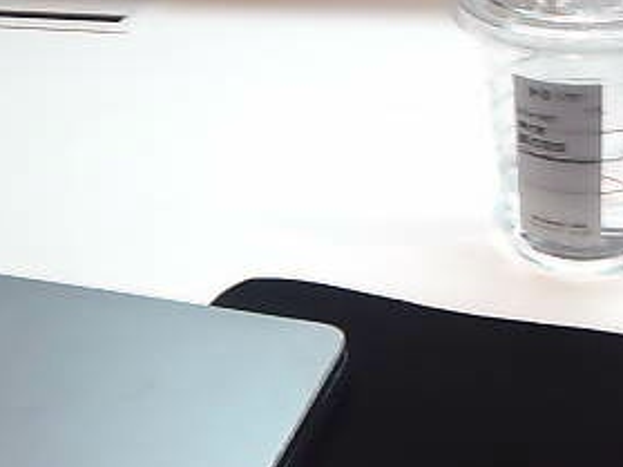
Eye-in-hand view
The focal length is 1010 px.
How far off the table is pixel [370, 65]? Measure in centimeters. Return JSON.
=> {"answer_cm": 0.0}
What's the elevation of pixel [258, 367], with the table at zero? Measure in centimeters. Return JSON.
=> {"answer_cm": 2.5}
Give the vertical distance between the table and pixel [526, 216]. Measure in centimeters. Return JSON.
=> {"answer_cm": 2.5}
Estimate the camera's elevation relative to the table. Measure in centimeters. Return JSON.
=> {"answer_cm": 23.2}
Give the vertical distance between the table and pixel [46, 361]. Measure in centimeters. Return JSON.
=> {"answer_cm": 2.5}
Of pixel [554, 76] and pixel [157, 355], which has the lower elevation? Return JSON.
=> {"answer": "pixel [157, 355]"}
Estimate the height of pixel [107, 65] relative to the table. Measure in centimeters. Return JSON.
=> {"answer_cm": 0.0}
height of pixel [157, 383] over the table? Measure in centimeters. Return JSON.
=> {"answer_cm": 2.5}
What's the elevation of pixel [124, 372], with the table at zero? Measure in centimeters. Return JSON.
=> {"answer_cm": 2.5}
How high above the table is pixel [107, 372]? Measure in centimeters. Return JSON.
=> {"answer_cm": 2.5}
